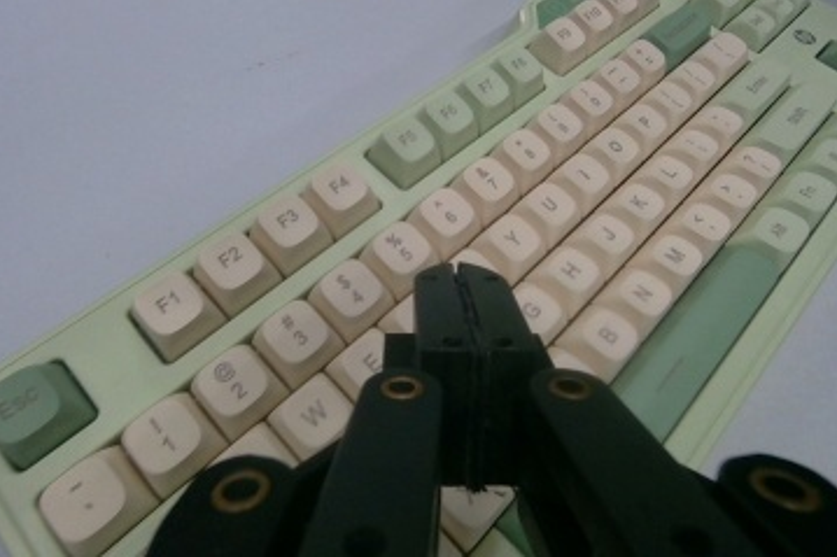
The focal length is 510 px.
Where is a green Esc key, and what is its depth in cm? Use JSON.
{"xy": [36, 409], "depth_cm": 11.3}
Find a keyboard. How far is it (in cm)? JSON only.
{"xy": [646, 164], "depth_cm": 17.6}
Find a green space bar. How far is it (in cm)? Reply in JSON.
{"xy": [670, 367], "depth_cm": 13.5}
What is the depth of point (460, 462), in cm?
7.5
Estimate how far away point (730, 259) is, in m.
0.155
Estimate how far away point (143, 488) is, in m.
0.113
